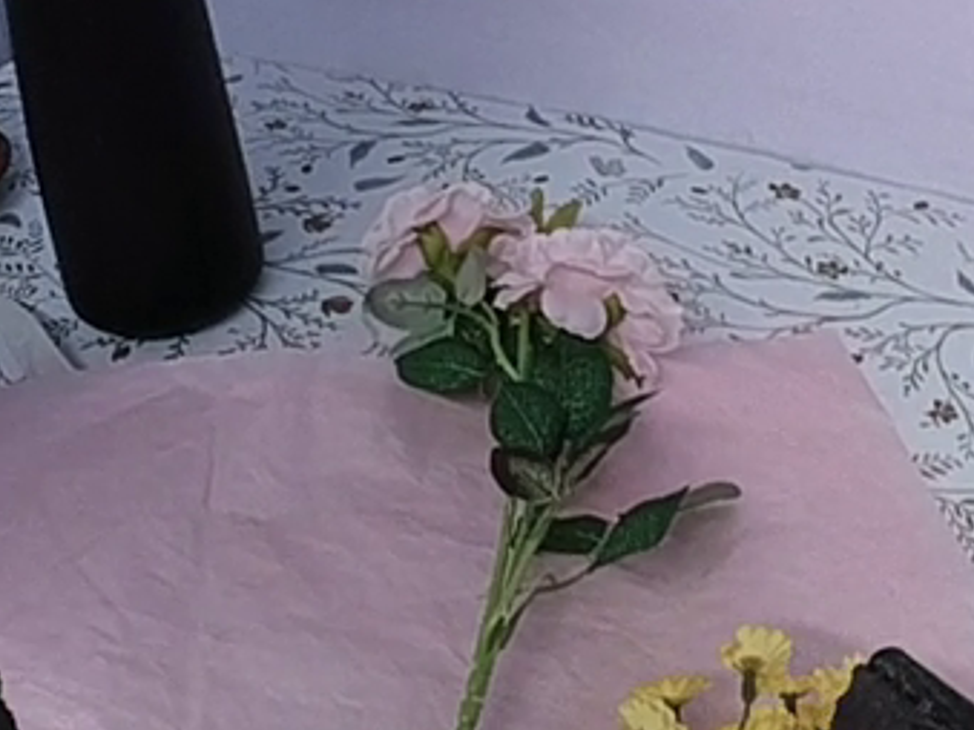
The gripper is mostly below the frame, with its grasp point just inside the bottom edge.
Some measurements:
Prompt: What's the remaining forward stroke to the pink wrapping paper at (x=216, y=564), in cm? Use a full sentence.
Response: Along the gripper's pointing direction, the pink wrapping paper at (x=216, y=564) lies ahead of the fingertips by 17.9 centimetres.

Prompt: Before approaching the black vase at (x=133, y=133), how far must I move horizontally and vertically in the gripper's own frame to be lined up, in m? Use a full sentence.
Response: To line the gripper up with the black vase at (x=133, y=133) in its own frame, it should move 0.114 metres left and 0.042 metres down.

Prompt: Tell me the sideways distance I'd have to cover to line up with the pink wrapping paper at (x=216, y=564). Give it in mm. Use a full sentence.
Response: To line the gripper up with the pink wrapping paper at (x=216, y=564), it needs to move 69 millimetres left.

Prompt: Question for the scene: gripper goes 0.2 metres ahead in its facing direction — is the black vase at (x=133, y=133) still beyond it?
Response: Yes.

